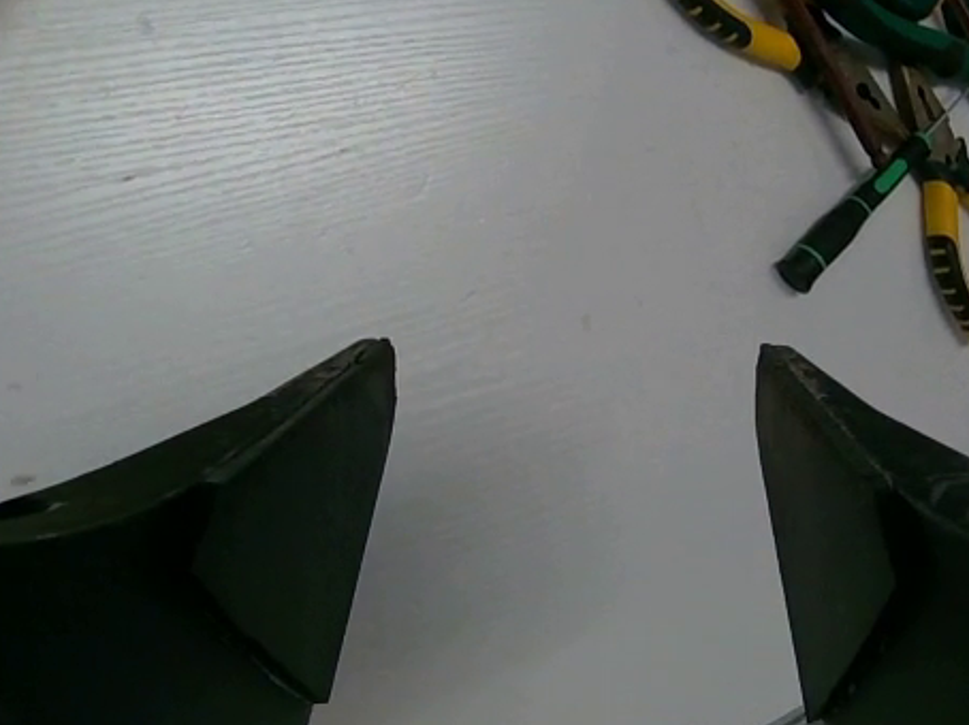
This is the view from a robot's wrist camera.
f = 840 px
Left or right: which way must the jaws travel to line up with the yellow-handled pliers located at [950, 180]? Reply in plain English.
Answer:
To center on the yellow-handled pliers located at [950, 180], the arm must translate right.
how far forward must the claw go to be level with the yellow-handled pliers located at [950, 180]
Reply in plain English.
Answer:
The fingertips would draw even with the yellow-handled pliers located at [950, 180] after a forward move of 8.3 inches.
